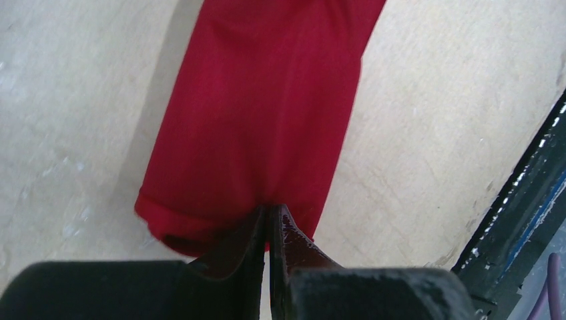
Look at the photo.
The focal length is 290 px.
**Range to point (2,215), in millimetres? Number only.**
111

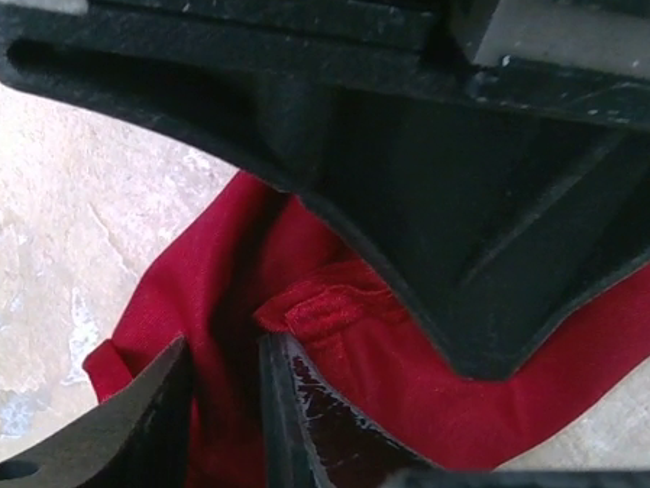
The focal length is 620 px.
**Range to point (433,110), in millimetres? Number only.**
86

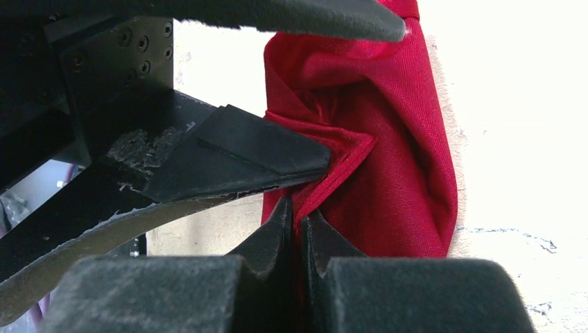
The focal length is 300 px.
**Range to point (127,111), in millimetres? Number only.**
113

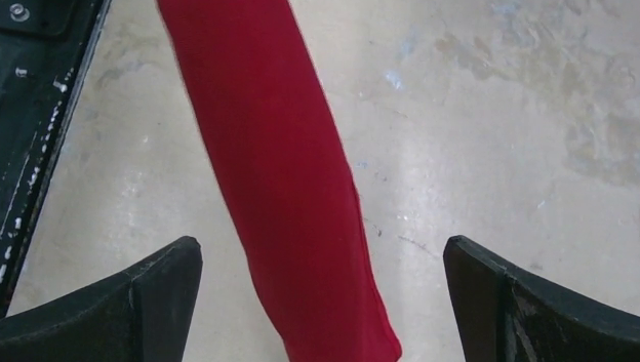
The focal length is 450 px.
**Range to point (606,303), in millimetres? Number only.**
334

